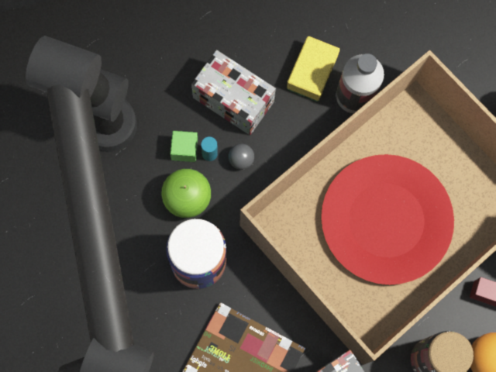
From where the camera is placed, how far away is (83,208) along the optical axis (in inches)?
47.19

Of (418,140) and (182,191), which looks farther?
(418,140)

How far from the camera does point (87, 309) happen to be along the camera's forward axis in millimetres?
1200

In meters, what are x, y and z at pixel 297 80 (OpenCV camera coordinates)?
(0.082, -0.177, 1.588)

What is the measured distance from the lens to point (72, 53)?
1211 mm

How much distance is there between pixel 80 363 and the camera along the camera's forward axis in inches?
47.50

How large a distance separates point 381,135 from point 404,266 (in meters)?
0.228

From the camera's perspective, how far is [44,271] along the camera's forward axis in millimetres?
1541

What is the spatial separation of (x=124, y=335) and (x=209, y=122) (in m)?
0.514

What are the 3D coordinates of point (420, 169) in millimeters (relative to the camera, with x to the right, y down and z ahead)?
(286, -28, 1575)

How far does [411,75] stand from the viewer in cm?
155.7

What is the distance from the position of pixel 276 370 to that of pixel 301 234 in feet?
0.740

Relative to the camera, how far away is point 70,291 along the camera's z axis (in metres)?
1.534

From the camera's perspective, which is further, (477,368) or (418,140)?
(418,140)

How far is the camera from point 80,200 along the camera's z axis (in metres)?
1.199

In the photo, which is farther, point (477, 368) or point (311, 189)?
point (311, 189)

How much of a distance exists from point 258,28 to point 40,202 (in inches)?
18.77
